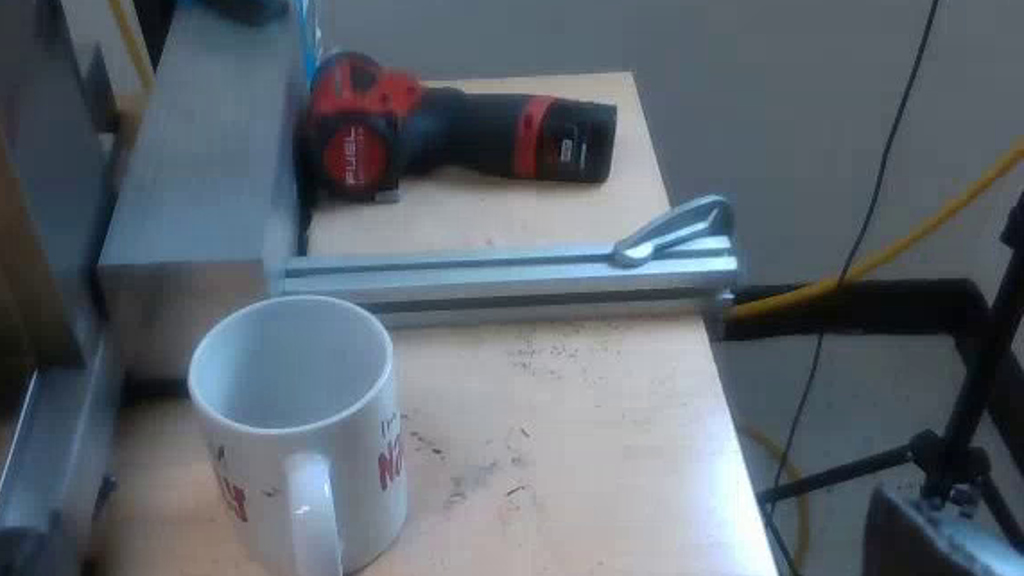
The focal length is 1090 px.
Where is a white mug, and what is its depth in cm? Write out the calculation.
Position in the image: (293, 377)
Opposite edges: (270, 301), (350, 571)
Span in the image = sqrt((350 - 270)^2 + (571 - 301)^2) = 282 px
Actual span: about 11.9 cm
Distance from the camera = focal length * actual span / span in the image = 1090 * 11.9 / 282 = 46.0 cm
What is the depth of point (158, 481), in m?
0.52
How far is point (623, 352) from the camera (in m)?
0.57
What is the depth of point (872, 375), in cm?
168.1
